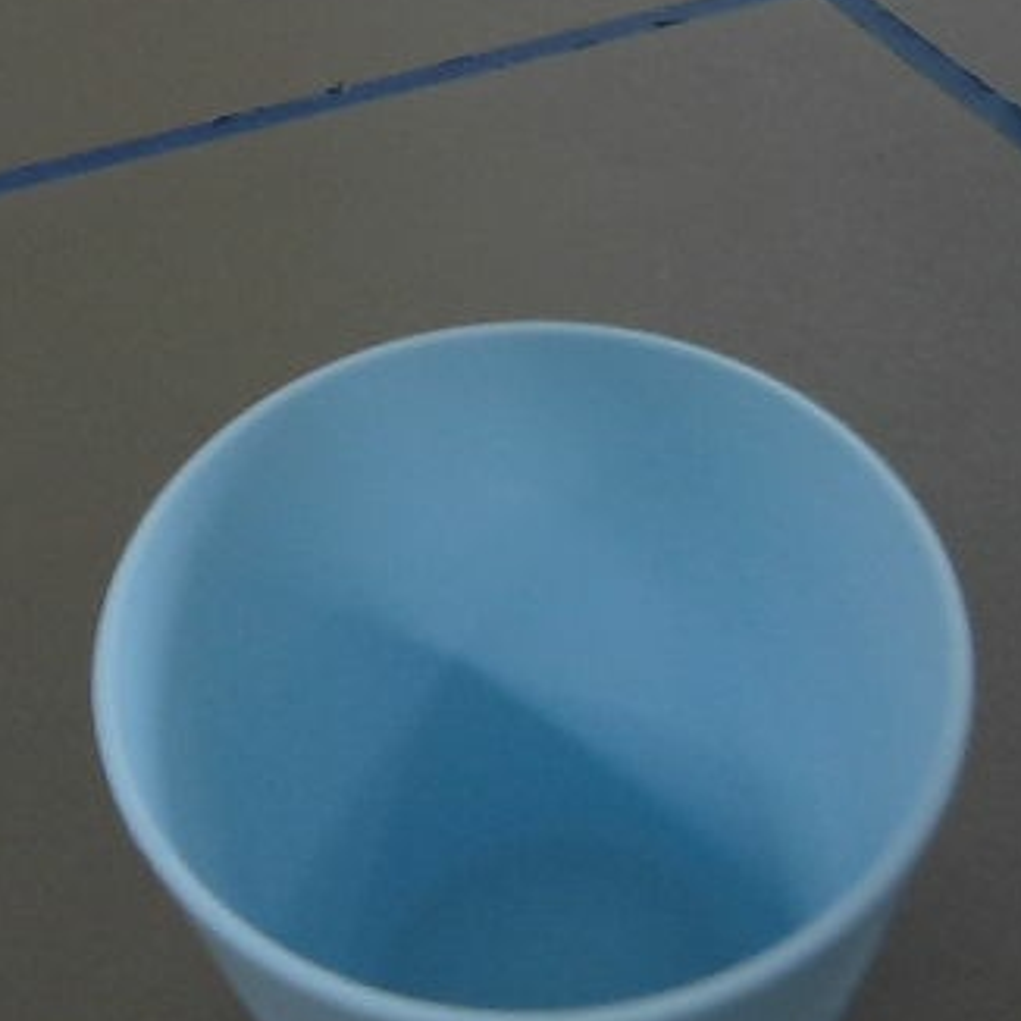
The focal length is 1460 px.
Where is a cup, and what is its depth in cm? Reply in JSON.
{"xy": [533, 681], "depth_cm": 18.4}
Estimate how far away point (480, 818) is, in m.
0.193
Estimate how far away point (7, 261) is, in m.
0.325
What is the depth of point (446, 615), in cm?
17.7
